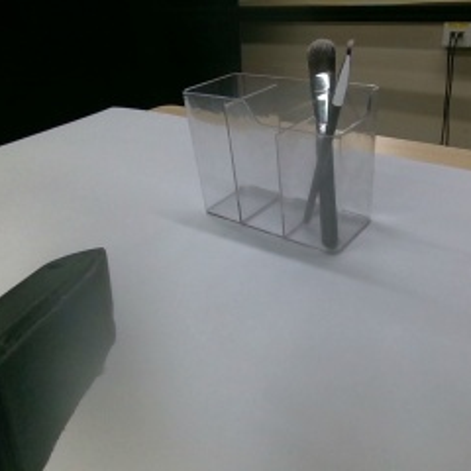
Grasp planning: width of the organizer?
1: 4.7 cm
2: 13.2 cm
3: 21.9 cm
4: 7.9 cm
2
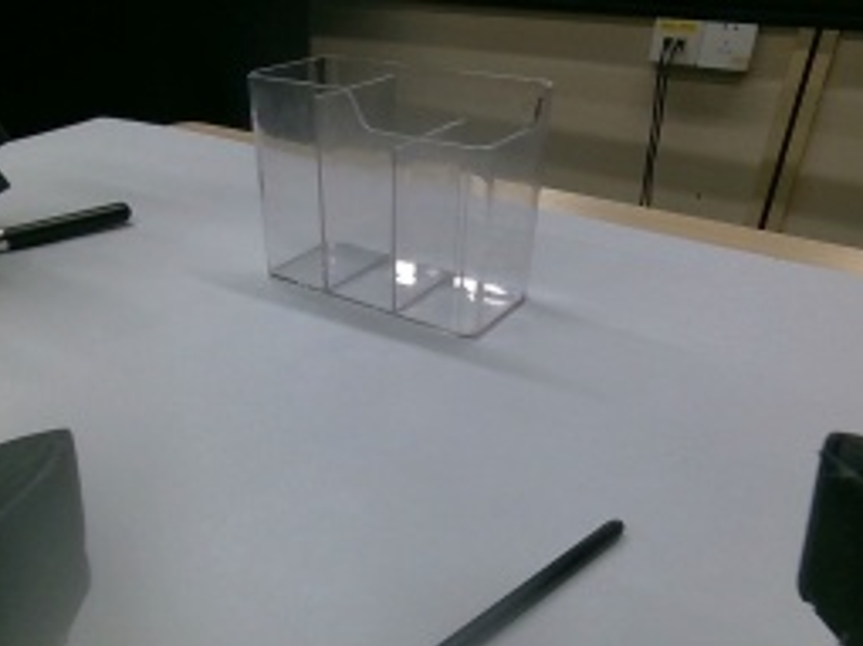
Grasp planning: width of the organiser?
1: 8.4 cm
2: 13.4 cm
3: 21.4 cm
2
